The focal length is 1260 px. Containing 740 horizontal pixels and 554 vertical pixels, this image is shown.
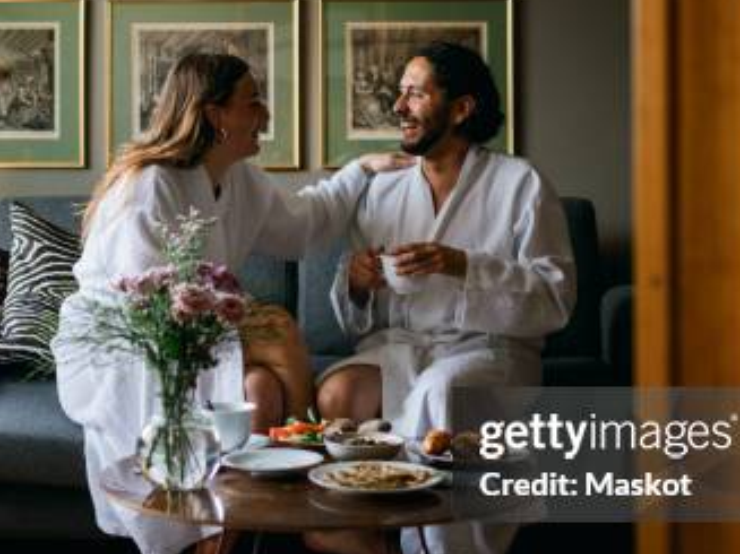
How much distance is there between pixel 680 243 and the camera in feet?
4.65

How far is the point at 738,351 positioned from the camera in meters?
1.39

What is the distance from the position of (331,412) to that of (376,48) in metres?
1.43

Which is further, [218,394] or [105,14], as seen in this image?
[105,14]

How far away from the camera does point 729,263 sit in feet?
4.59

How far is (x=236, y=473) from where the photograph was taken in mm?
2565

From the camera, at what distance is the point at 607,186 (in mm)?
4191

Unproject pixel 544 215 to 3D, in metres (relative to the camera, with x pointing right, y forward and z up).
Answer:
(0.46, 3.35, 0.16)

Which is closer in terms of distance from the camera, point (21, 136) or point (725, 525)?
point (725, 525)

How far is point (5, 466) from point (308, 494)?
1.07 m

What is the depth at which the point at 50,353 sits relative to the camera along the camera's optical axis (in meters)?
3.50

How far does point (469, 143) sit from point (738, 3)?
2.13 m

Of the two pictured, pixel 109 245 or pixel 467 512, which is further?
pixel 109 245

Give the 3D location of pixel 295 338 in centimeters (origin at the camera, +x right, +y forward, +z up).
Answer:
(-20, 331, -16)

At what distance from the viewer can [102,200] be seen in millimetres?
3289

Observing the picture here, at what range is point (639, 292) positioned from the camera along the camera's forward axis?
1.43 meters

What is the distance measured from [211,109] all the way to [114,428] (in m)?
0.89

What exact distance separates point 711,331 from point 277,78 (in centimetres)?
294

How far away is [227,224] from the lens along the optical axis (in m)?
3.42

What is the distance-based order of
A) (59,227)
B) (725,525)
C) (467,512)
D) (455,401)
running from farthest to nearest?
(59,227) → (455,401) → (467,512) → (725,525)

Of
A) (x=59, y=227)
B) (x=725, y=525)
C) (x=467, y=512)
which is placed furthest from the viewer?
(x=59, y=227)

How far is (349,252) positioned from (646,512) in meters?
2.22

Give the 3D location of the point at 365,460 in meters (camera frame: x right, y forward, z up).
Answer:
(-0.01, 2.60, -0.38)
